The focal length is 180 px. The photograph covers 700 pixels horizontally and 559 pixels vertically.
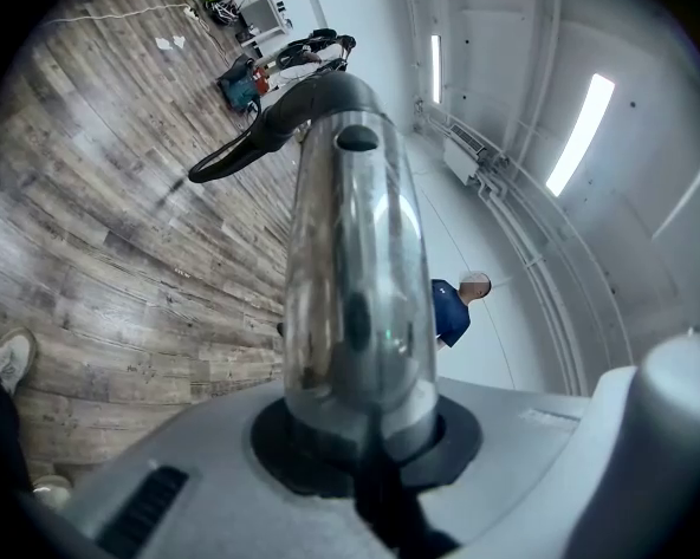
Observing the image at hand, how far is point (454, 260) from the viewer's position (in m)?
2.32

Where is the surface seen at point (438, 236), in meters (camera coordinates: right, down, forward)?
(1.351, -0.658, 2.535)

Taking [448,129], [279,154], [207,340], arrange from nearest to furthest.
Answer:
[207,340] < [279,154] < [448,129]

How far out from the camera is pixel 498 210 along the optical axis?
1.93 meters

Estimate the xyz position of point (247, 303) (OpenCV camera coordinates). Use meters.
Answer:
(-0.683, 0.158, 1.102)

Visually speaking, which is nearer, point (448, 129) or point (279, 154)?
point (279, 154)

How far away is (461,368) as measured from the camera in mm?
1786

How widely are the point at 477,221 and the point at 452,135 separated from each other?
5.359ft

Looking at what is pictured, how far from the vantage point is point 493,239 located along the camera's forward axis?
7.422 ft

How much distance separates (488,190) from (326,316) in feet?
10.57

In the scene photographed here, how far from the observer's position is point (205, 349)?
70.1 centimetres

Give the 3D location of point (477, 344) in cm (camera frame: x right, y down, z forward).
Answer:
(155.0, 80.3, 183.5)

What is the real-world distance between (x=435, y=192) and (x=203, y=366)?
3756mm

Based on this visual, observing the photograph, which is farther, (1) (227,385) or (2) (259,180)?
(2) (259,180)

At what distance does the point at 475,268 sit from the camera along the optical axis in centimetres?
219.1

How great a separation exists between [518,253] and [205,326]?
308.1cm

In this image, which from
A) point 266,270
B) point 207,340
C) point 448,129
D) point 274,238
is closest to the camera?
point 207,340

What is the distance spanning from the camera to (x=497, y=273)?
6.805ft

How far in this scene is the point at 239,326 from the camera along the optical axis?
3.185ft

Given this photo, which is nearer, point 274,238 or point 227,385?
point 227,385

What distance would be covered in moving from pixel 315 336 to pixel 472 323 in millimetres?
2499

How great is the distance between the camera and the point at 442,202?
2758 mm

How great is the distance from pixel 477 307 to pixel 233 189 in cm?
289.3
